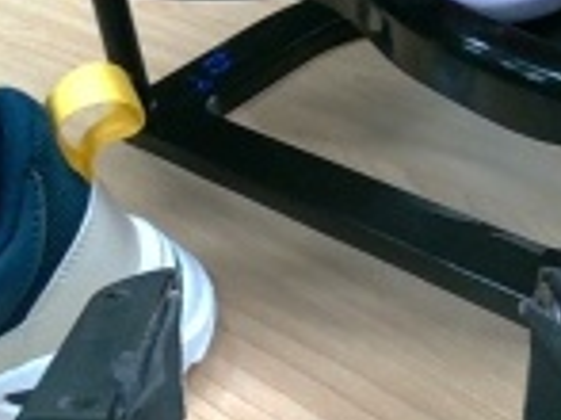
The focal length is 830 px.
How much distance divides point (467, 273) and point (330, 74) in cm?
17.4

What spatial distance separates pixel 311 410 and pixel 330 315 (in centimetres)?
4.4

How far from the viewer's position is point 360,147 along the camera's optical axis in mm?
382

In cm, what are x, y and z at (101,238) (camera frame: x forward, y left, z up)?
(24.8, 5.3, -0.9)

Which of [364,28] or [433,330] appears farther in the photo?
[433,330]

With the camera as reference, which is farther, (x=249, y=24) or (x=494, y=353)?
(x=249, y=24)

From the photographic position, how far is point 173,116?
398 millimetres

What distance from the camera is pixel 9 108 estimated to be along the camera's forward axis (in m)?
0.235

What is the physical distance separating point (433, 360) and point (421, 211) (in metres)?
0.067

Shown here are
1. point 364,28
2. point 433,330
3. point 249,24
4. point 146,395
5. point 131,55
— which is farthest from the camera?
point 249,24

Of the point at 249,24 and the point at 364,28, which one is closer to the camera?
the point at 364,28

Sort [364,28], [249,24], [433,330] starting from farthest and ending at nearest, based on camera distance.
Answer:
[249,24] → [433,330] → [364,28]

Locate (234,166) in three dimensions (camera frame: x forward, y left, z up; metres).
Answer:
(0.362, 0.020, 0.018)

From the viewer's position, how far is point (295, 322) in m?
0.299

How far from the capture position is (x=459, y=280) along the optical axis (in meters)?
0.296

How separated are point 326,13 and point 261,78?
0.209 ft

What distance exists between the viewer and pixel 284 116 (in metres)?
0.409

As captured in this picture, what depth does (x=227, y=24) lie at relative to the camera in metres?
0.496

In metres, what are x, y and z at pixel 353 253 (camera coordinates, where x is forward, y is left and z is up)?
(0.325, -0.028, -0.018)

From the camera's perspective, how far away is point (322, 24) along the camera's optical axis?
0.456 meters

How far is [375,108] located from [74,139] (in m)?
0.197

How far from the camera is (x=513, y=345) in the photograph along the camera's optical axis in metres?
0.278

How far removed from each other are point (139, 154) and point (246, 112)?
5.7cm
